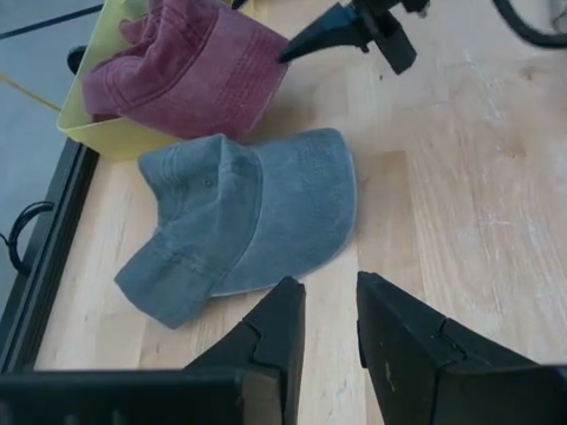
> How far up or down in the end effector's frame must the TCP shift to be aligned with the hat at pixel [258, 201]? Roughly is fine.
Go 3 centimetres down.
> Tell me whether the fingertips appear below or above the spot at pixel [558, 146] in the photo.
In the photo, the fingertips are below the spot at pixel [558, 146].
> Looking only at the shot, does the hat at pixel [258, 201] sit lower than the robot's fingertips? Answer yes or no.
No.
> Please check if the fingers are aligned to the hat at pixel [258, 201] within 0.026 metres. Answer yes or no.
No
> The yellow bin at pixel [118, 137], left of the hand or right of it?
Left!
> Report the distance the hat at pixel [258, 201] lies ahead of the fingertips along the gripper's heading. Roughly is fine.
Around 18 centimetres forward.
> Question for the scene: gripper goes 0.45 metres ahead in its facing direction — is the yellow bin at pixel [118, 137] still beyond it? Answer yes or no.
No
